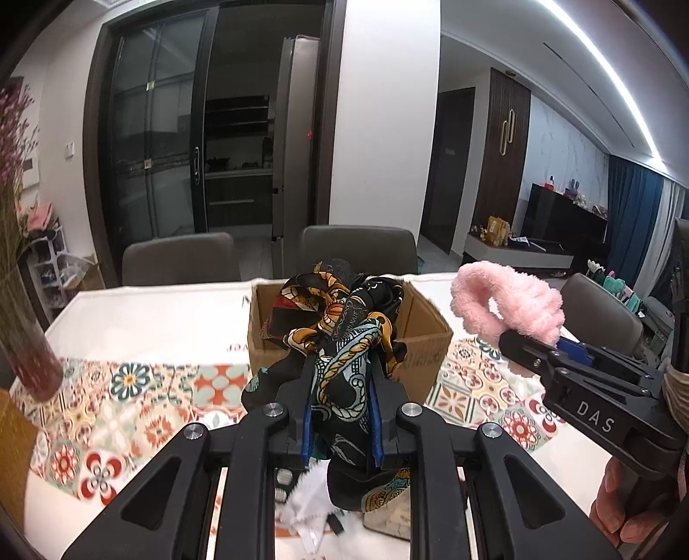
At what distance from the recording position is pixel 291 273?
6.036 ft

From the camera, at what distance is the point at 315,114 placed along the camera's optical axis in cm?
127.1

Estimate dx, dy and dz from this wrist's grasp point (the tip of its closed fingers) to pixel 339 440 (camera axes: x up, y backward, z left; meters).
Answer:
(-0.020, 0.043, 0.001)

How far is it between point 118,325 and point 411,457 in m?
0.664

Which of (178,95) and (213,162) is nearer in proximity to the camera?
(178,95)

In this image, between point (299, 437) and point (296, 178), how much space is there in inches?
64.52

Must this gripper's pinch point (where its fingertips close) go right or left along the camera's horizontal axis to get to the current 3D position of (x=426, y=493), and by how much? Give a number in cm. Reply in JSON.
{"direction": "right", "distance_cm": 1.9}

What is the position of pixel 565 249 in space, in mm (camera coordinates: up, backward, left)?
(617, -2717, -3176)

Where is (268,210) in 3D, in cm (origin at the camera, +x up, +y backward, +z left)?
(104.4, -316.7, 92.3)

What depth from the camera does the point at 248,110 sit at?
257.5cm

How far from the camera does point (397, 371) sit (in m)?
0.295

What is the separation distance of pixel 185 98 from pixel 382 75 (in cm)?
109.5

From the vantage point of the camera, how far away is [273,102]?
8.397 ft

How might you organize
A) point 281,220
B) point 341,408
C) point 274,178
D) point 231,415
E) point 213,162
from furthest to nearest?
point 213,162 → point 281,220 → point 274,178 → point 231,415 → point 341,408

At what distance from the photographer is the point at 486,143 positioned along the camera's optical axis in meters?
2.084

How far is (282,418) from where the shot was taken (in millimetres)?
73

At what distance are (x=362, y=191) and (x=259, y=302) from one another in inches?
48.24

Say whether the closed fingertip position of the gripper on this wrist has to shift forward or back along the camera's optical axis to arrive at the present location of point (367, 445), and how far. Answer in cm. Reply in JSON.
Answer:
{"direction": "back", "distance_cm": 4.5}

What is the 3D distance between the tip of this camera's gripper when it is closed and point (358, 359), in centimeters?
3.2

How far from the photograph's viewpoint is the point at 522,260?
95.25 inches

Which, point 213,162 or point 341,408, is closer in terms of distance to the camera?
point 341,408

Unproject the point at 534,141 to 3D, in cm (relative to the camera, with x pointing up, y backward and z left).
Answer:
(179.7, -212.2, -228.8)

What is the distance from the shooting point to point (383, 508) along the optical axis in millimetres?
209

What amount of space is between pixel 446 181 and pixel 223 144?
116.85 inches

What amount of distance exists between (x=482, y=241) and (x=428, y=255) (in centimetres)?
73.4

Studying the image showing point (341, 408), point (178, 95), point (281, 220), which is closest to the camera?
point (341, 408)

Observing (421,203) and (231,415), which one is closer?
(231,415)
